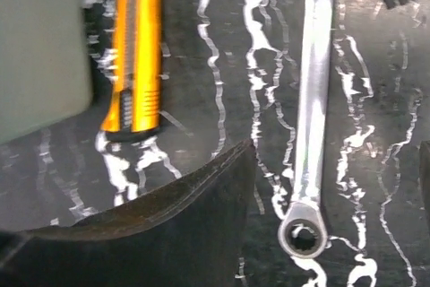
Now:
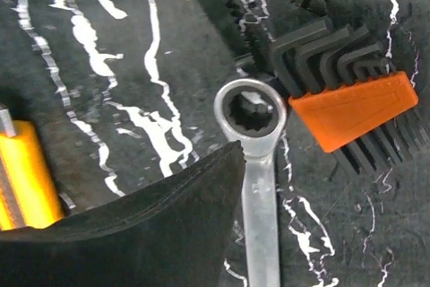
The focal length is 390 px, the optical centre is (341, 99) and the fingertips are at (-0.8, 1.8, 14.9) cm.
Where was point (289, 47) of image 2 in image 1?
out of view
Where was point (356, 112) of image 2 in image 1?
out of view
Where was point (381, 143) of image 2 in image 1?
out of view
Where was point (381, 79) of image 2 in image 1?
out of view
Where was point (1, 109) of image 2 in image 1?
out of view
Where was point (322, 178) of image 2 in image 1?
[367, 18]
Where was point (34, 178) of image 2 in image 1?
[152, 16]
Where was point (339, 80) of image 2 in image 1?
out of view
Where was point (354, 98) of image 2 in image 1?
out of view
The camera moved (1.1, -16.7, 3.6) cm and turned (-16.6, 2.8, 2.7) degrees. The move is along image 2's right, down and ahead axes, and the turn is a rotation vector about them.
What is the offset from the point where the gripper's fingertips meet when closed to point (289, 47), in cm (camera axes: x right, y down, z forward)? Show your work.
Same point in image 1: out of view, so can't triangulate
Depth ≈ 15.0 cm
Right of the camera = (x - centre x) * depth / focal length = (289 - 341) * 15.0 / 390 = -2.0 cm
Down from the camera = (y - centre y) * depth / focal length = (47 - 99) * 15.0 / 390 = -2.0 cm
From the fingertips = (right, down, depth) - fingertips = (-2.0, -2.0, 15.0) - (-0.8, 1.8, 14.9) = (-1.2, -3.8, 0.1) cm
Is that point where the fingertips would close? no
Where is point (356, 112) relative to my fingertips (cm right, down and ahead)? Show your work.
Same point in image 1: out of view, so can't triangulate
Depth ≈ 16.2 cm
Right of the camera = (x - centre x) * depth / focal length = (356 - 341) * 16.2 / 390 = 0.6 cm
Down from the camera = (y - centre y) * depth / focal length = (112 - 99) * 16.2 / 390 = 0.5 cm
From the fingertips = (right, down, depth) - fingertips = (0.6, 0.5, 16.2) - (-0.8, 1.8, 14.9) = (1.4, -1.3, 1.3) cm
Is that point where the fingertips would close? no
